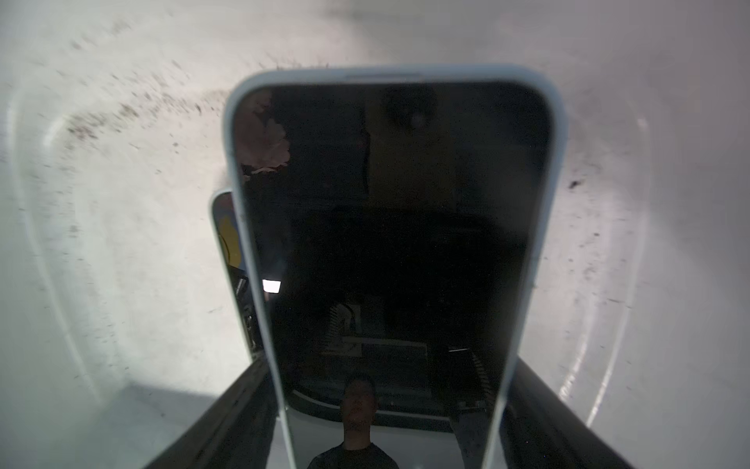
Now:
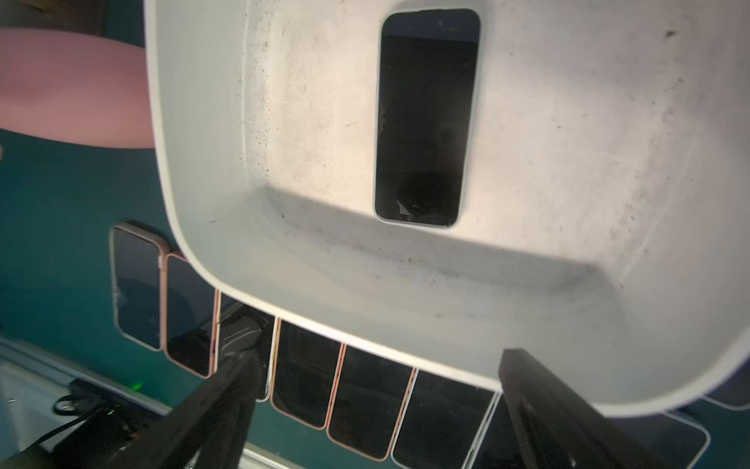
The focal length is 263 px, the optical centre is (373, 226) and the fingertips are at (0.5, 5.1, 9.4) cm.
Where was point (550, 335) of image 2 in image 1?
out of view
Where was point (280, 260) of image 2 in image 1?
out of view
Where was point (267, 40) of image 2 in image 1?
[74, 223]
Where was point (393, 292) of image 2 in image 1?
out of view
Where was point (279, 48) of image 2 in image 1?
[93, 231]
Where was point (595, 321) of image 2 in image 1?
out of view
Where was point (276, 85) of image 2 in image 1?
[104, 273]
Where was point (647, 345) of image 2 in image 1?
out of view
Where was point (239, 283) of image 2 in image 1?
out of view
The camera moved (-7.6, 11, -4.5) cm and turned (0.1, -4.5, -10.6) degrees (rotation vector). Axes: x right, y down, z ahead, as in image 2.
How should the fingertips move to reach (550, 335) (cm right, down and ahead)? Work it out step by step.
Same point in image 1: out of view, so can't triangulate
Estimated depth ≈ 18.9 cm
Right of the camera ≈ 12.7 cm
Down from the camera ≈ 7.3 cm
Offset = (right, down, depth) - fingertips = (12.7, 7.3, 18.9) - (0.5, 5.1, 9.4) = (12.2, 2.2, 9.5) cm
Is that point where the fingertips would close? no
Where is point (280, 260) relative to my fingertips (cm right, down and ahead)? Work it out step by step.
Same point in image 1: out of view, so can't triangulate
Estimated depth ≈ 21.9 cm
Right of the camera ≈ -7.7 cm
Down from the camera ≈ 2.6 cm
Offset = (right, down, depth) - fingertips = (-7.7, 2.6, 21.9) - (0.5, 5.1, 9.4) = (-8.2, -2.5, 12.5) cm
Is that point where the fingertips would close? no
